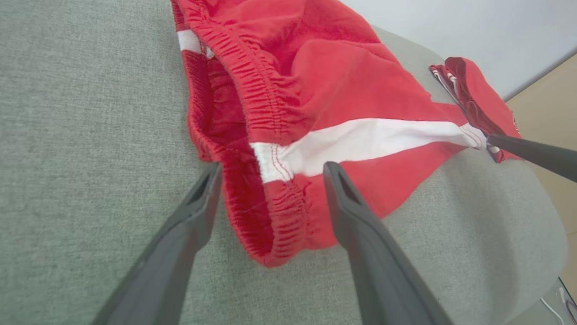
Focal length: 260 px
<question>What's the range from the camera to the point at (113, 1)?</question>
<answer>177 millimetres</answer>
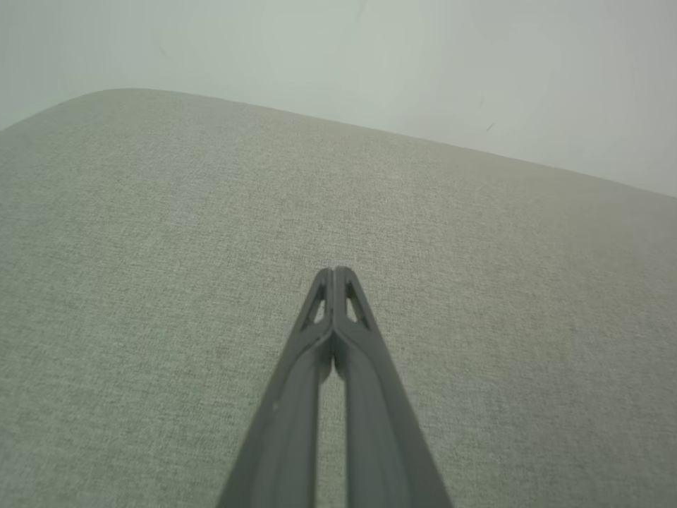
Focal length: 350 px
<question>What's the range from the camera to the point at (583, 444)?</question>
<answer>170 millimetres</answer>
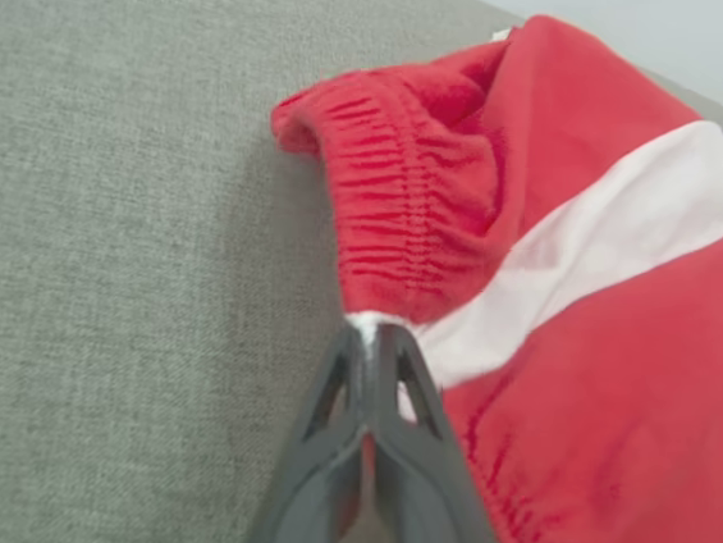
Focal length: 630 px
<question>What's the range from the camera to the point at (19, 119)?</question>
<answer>167 millimetres</answer>
